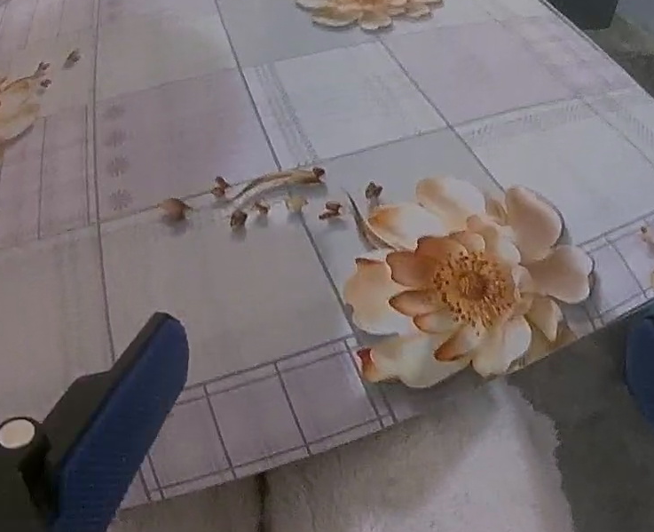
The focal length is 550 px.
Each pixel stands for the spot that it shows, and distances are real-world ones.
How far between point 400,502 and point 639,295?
0.146 meters

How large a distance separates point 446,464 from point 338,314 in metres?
0.078

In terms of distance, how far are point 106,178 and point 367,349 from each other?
17.4 cm

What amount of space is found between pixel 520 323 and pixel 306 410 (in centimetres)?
9.8

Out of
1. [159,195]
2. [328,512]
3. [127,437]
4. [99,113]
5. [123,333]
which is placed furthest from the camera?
[99,113]

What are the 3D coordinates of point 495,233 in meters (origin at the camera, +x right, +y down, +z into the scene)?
(0.081, -0.015, 0.257)

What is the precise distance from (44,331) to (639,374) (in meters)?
0.235

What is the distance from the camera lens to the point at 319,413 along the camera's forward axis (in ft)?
0.693

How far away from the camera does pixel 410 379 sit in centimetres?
21.7

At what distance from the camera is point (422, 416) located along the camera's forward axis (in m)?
0.211

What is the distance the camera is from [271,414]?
0.692 ft

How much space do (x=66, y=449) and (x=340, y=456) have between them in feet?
0.480

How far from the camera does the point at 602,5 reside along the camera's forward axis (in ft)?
3.696

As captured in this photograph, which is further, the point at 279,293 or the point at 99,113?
the point at 99,113

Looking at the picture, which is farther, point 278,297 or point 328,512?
point 278,297

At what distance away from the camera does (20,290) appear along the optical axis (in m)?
0.243

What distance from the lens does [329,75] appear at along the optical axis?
33.9 centimetres

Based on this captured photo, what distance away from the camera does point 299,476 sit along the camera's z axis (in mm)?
205

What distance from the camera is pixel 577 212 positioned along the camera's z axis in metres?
0.260

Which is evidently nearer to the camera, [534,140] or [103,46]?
[534,140]

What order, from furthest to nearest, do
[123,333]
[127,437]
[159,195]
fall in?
[159,195] → [123,333] → [127,437]

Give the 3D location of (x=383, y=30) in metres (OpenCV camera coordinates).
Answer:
(0.039, -0.168, 0.367)

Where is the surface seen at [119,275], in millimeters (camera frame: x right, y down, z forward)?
(-99, 7, 250)
